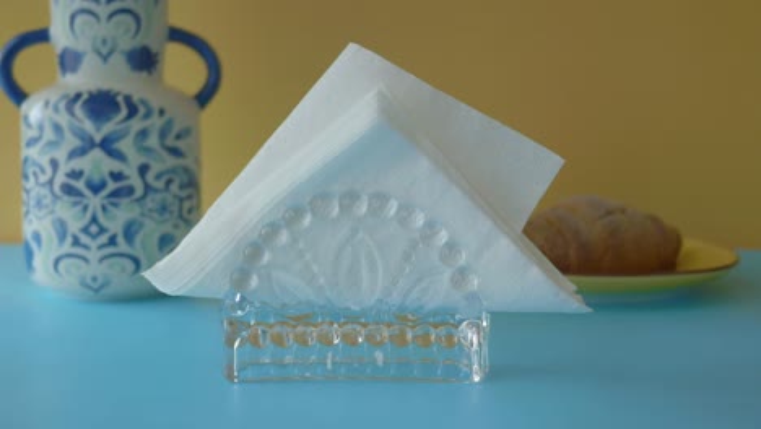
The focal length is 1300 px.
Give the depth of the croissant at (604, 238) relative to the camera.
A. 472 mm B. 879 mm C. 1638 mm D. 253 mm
B
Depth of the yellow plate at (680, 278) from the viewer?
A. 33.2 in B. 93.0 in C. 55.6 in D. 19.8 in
A
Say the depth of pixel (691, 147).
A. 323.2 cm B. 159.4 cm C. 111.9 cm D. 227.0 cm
C
